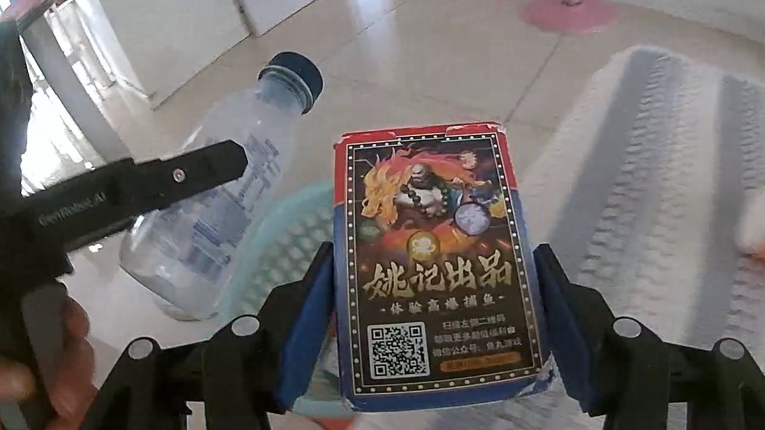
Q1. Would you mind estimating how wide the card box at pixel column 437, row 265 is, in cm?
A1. ~5.6 cm

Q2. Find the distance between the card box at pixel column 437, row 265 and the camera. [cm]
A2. ~10.4 cm

